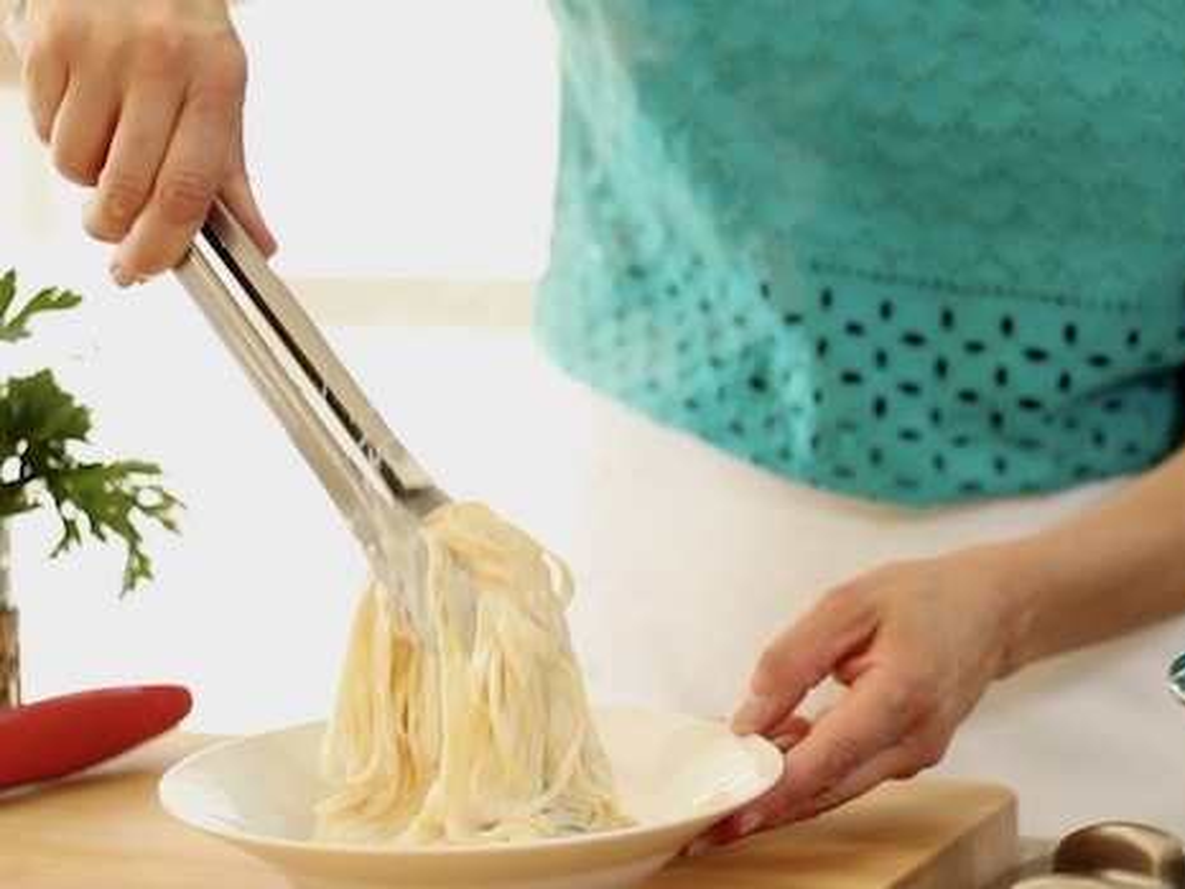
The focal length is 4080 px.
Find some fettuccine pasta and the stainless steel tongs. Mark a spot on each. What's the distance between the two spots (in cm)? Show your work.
Fettuccine pasta: pixel (467, 704), depth ~ 164.5 cm
Stainless steel tongs: pixel (319, 408), depth ~ 162.0 cm
Offset in the image plane ~ 13.2 cm
Depth offset = 164.5 - 162.0 = 2.5 cm
Distance = sqrt(offset in the image plane**2 + depth offset**2) = sqrt(13.2**2 + 2.5**2) = 13.4 cm
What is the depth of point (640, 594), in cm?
213.0
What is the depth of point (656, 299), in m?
2.112
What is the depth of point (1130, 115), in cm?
200.4
